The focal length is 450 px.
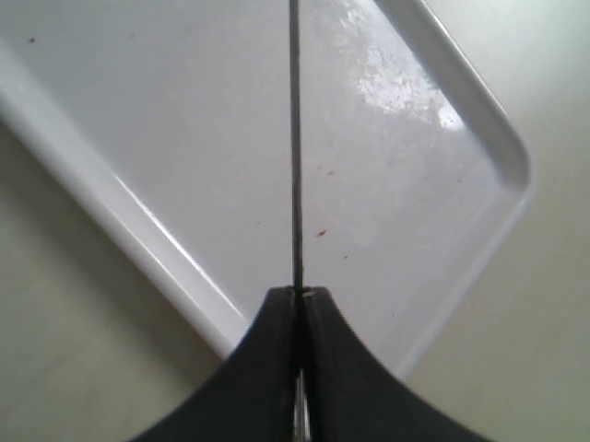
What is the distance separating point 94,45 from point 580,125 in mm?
280

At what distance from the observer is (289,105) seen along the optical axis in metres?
0.209

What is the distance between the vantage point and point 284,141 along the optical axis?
0.672 ft

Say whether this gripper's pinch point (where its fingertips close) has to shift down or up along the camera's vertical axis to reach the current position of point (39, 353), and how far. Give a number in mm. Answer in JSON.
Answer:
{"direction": "down", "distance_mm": 20}

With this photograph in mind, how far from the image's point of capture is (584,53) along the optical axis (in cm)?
30.2

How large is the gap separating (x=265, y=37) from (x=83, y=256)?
123 millimetres

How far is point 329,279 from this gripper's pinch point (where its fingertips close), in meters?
0.083

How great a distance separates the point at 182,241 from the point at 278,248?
0.041m

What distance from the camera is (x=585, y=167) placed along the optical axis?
28.3 centimetres

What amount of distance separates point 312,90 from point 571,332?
0.640 ft

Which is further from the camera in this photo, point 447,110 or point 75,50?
point 447,110

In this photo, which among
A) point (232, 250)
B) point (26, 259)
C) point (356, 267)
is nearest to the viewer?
point (26, 259)

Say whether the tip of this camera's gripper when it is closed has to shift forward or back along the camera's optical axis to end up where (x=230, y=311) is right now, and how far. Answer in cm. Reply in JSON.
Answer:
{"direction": "forward", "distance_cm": 6.2}

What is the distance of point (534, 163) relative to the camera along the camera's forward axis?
26.2 cm

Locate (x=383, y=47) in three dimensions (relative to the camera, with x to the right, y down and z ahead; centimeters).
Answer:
(4.6, -7.9, 23.6)

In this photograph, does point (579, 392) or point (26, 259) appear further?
point (579, 392)

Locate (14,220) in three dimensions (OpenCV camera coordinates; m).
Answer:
(-0.097, 0.007, 0.160)

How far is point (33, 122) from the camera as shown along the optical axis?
161 mm

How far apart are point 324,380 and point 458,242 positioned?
17.8 cm

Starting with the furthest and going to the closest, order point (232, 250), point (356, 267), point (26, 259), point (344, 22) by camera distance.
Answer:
point (344, 22) → point (356, 267) → point (232, 250) → point (26, 259)

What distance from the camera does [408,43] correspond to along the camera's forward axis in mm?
243

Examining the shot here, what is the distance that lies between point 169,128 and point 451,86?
153 mm

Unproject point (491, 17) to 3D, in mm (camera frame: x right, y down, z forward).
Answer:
(118, -109, 273)

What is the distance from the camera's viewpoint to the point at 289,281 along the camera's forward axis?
19.4cm

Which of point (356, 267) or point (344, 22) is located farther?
point (344, 22)

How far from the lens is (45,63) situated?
171 mm

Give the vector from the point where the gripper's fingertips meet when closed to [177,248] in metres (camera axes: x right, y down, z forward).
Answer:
(-0.047, -0.013, 0.058)
